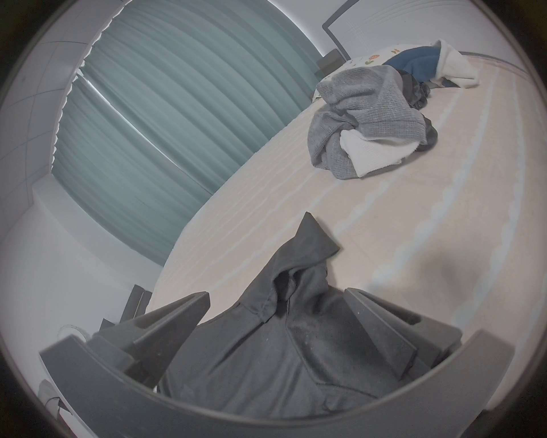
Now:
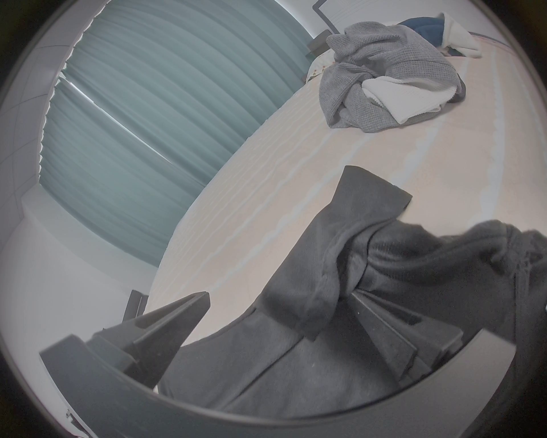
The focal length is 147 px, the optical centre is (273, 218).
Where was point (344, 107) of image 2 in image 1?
[325, 152]
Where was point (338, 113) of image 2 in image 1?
[320, 155]
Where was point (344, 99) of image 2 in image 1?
[325, 145]
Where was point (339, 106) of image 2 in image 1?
[321, 150]
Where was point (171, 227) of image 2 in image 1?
[177, 228]
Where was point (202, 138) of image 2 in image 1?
[212, 148]
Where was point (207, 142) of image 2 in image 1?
[216, 153]
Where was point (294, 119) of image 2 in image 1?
[292, 146]
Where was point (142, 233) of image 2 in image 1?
[149, 232]
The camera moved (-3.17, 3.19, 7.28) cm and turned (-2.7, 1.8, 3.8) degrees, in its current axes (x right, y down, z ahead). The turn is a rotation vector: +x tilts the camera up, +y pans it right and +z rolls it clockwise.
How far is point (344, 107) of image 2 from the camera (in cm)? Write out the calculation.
In image 1: (325, 152)
Lens distortion: too large to triangulate
Estimated depth ≈ 19.0 cm
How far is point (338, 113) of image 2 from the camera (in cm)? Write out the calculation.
In image 1: (320, 155)
Lens distortion: too large to triangulate
Estimated depth ≈ 20.2 cm
